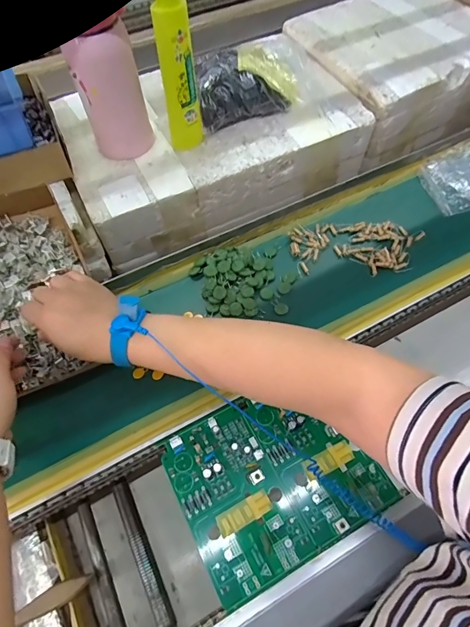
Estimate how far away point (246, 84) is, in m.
0.538
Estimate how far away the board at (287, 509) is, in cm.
38.4
